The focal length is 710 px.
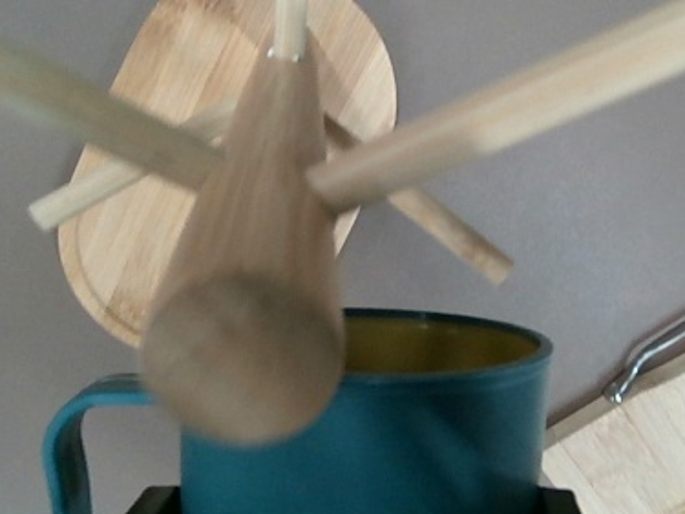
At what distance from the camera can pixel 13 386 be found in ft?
1.379

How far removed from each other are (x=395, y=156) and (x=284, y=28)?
0.118 meters

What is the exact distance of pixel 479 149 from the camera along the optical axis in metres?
0.107

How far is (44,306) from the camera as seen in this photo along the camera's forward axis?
1.315 feet

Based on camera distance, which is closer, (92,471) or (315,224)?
(315,224)

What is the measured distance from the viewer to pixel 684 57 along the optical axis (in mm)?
90

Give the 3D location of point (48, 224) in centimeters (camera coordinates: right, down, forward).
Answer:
(-9.2, -1.0, 23.1)

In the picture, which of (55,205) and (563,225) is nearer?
(55,205)

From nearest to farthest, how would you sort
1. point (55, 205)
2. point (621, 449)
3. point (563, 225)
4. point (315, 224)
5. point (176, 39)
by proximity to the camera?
point (315, 224) → point (55, 205) → point (176, 39) → point (563, 225) → point (621, 449)

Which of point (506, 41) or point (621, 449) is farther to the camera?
point (621, 449)

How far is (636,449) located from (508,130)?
408mm

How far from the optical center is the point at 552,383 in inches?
17.39

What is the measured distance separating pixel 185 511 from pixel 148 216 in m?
0.256

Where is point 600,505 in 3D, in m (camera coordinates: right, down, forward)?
(0.176, 0.169, 0.465)

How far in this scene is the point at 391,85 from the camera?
1.152ft

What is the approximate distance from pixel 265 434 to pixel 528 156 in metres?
0.322

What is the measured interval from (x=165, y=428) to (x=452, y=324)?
0.311 meters

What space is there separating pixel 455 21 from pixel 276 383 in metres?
0.302

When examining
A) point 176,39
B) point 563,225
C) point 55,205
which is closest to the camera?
point 55,205

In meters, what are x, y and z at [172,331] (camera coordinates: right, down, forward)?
(-0.019, 0.009, 0.083)

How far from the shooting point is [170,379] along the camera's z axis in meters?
0.085

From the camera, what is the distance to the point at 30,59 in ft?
0.368

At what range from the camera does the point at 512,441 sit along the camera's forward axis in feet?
0.401
